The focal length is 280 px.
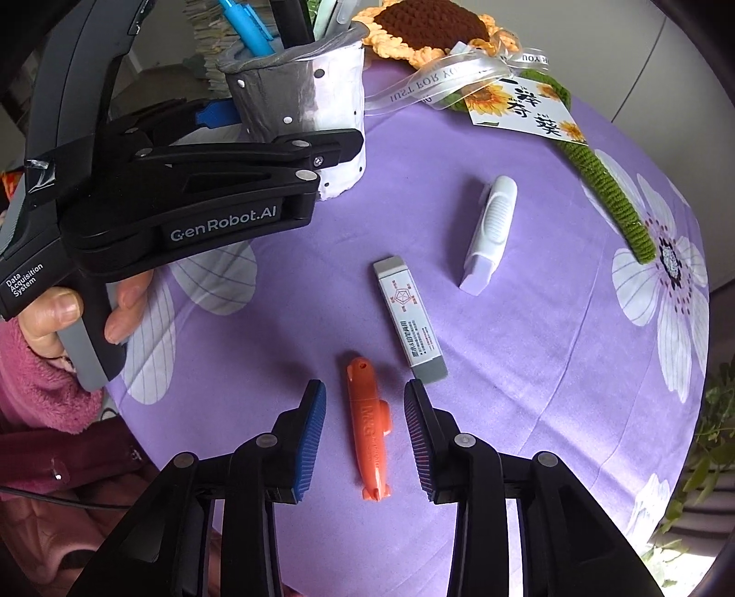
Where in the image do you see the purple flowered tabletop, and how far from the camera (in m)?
(528, 367), 0.128 m

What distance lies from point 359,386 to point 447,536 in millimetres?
91

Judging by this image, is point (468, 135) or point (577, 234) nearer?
point (577, 234)

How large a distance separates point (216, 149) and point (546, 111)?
24.8 cm

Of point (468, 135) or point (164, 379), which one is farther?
point (468, 135)

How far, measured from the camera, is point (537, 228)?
6.03 inches

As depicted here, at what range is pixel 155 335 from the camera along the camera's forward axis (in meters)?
0.14

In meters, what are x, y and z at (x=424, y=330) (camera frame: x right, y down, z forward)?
(0.027, 0.008, 0.130)

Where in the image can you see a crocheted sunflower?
[437, 27]

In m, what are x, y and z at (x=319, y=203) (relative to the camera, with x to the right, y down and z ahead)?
(-0.027, -0.066, 0.158)

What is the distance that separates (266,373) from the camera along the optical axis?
130mm

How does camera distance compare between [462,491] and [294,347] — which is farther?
[294,347]

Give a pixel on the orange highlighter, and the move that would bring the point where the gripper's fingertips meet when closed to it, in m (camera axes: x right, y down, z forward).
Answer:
(370, 441), offset (0.001, 0.019, -0.014)

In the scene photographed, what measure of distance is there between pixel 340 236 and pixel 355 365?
71mm

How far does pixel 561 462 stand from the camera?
61 mm

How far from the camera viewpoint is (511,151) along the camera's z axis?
175 mm

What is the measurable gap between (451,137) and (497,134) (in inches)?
1.84

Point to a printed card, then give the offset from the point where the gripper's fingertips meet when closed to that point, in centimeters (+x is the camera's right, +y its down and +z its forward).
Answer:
(528,107), offset (13.3, -20.7, 2.8)

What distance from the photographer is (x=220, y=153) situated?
70 millimetres

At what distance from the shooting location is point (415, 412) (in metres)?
0.10

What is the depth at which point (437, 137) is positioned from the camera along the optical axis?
0.580 feet

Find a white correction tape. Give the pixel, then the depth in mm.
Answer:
(489, 229), 128 mm
